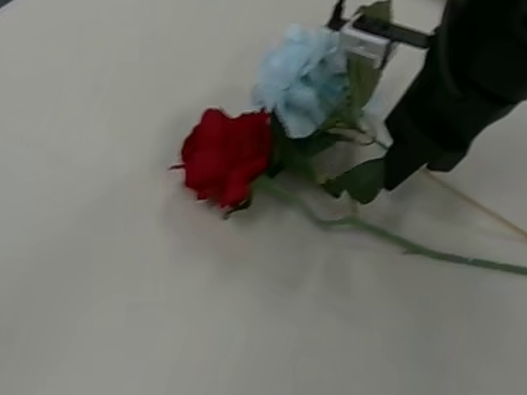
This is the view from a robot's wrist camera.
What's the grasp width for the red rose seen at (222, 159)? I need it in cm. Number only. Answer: 6.9
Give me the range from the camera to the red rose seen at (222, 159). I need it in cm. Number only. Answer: 42.1
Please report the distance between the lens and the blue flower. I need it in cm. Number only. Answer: 45.7
